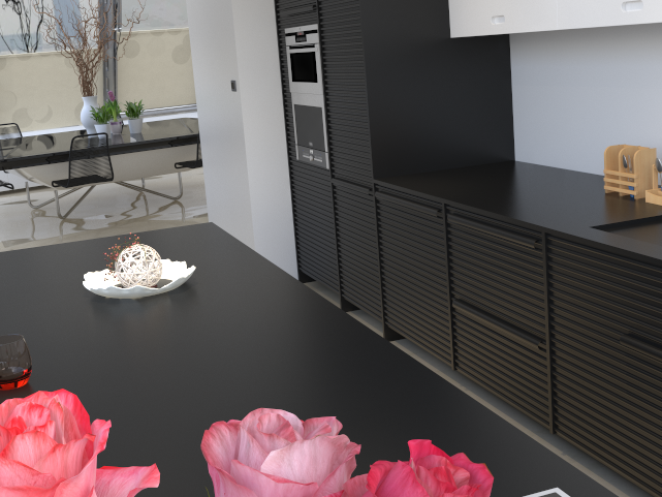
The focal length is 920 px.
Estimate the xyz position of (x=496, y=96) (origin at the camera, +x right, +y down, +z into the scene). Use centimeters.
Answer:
(86, -79, 474)

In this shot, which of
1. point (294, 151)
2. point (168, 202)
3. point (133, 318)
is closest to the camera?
point (133, 318)

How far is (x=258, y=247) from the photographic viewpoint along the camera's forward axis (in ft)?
19.4

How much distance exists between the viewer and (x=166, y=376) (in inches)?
79.1

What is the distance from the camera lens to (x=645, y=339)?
2.79 m

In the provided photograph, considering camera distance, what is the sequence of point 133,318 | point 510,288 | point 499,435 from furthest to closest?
point 510,288
point 133,318
point 499,435

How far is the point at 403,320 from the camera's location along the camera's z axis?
178 inches

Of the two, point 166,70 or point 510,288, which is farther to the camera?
point 166,70

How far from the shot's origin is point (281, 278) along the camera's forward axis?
109 inches

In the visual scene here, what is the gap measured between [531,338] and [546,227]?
0.45m

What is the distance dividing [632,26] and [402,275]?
60.4 inches

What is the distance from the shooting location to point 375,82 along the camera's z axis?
4.49 m

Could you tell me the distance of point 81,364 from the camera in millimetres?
2135

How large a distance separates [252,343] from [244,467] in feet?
6.18

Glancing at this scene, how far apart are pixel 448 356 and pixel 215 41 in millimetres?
3097

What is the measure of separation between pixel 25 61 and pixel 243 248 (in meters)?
9.37

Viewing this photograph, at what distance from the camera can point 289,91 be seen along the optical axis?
568 cm

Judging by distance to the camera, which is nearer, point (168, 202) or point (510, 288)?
point (510, 288)

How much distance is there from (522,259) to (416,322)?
1075mm

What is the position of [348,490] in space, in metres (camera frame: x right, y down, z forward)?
(0.01, 0.08, 0.31)

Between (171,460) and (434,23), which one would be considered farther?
(434,23)

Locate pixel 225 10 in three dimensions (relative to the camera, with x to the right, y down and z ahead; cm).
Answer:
(-67, -151, 575)

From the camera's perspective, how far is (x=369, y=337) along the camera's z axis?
2.16 m
